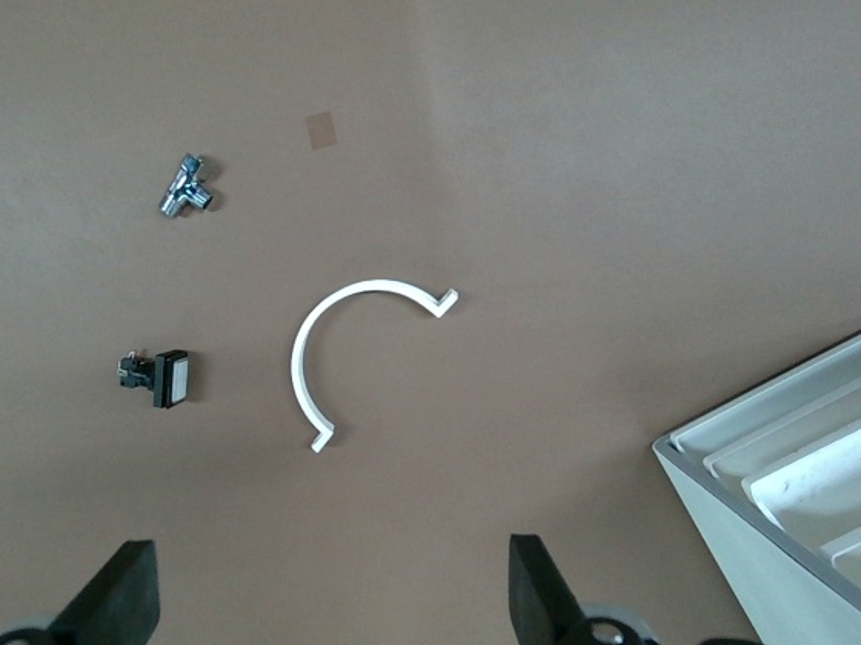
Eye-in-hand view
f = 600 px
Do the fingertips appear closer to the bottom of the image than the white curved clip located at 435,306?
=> yes
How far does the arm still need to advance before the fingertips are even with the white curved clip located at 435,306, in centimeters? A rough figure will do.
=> ~38 cm
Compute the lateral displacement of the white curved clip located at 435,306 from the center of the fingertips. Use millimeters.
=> right: 66 mm
